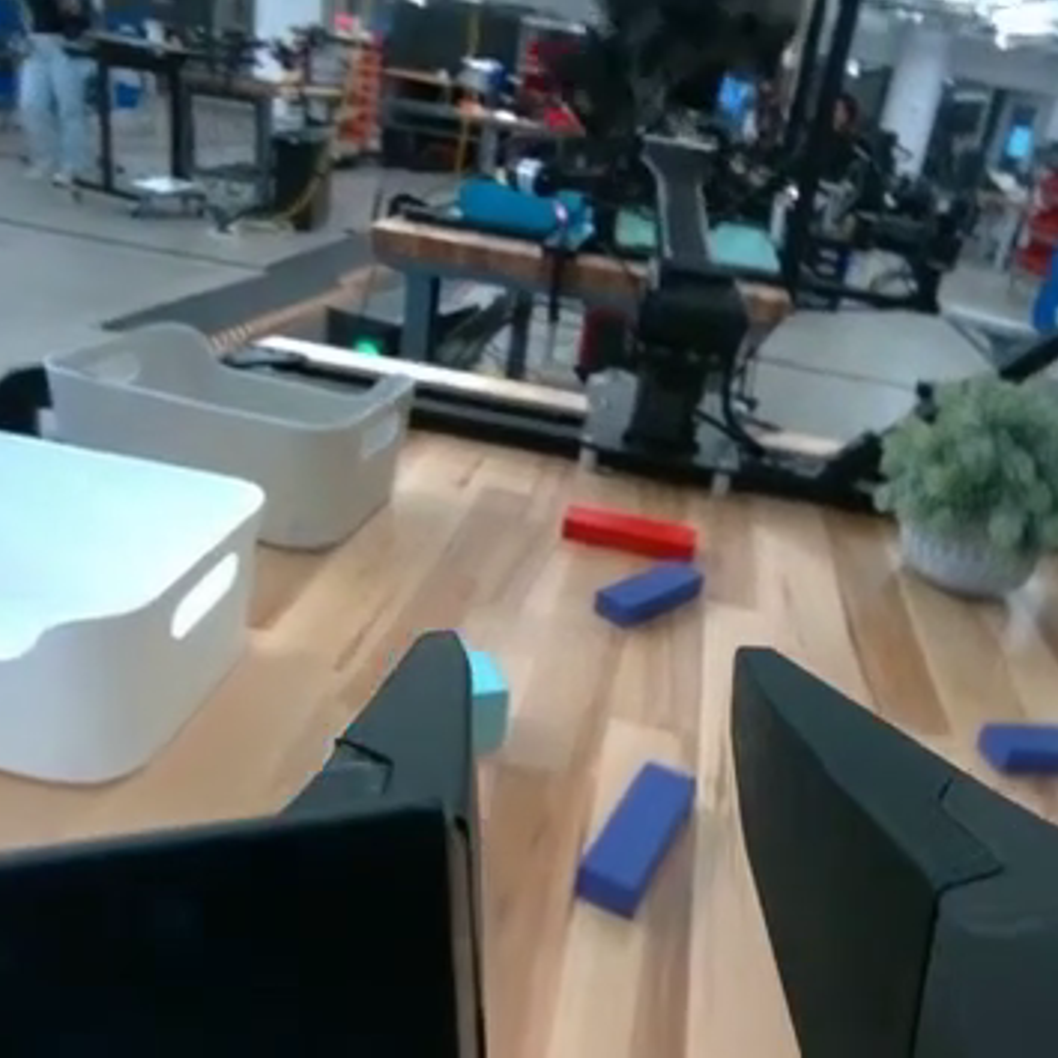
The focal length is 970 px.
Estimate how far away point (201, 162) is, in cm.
487.5
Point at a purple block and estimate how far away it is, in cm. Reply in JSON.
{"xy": [656, 805], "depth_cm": 39.9}
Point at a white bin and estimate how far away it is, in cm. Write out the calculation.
Pixel: (156, 401)
Edges: (53, 394), (393, 474)
Apparent size = sqrt((393 - 53)^2 + (474 - 394)^2) = 349 px
Physical size: about 20.3 cm
Depth = focal length * physical size / apparent size = 970 * 20.3 / 349 = 56.4 cm
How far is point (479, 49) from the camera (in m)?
4.187
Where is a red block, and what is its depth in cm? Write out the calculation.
Pixel: (650, 536)
Edges: (563, 520), (695, 546)
Apparent size = sqrt((695 - 563)^2 + (546 - 520)^2) = 135 px
Physical size: about 9.0 cm
Depth = focal length * physical size / apparent size = 970 * 9.0 / 135 = 64.7 cm
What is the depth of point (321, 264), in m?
4.426
